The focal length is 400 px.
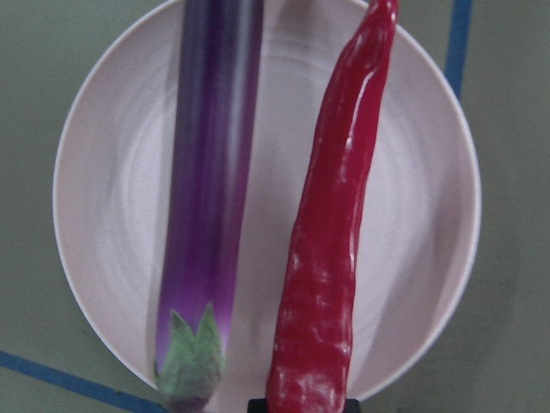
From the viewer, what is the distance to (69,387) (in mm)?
258

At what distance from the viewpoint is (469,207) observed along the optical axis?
18.9 centimetres

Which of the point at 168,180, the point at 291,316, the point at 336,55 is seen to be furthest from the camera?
the point at 168,180

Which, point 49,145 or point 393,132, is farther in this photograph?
point 49,145

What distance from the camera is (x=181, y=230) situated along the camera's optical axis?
7.75 inches

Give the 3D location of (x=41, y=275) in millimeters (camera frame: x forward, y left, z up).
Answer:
(268, 157, -45)

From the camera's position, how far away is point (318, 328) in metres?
0.154

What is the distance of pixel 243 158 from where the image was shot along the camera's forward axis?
0.203 metres

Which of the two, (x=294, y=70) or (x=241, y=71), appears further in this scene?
(x=294, y=70)

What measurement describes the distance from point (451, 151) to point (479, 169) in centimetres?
2.7

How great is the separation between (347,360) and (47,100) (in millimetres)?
257

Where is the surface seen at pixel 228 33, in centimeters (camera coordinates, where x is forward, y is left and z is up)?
(19.6, 2.3, 8.6)

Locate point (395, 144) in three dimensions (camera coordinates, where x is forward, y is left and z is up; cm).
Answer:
(21.1, -6.4, 3.4)

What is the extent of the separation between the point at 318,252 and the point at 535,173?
128 mm

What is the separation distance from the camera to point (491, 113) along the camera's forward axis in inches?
8.18

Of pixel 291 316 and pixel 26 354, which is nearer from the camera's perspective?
pixel 291 316

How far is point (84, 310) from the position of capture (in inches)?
8.72

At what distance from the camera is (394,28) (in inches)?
6.93

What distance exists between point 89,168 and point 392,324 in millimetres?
194

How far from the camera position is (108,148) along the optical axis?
24.4cm

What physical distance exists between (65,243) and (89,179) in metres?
0.040

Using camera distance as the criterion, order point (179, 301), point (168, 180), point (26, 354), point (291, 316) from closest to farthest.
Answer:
point (291, 316), point (179, 301), point (168, 180), point (26, 354)

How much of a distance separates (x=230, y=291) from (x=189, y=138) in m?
0.079
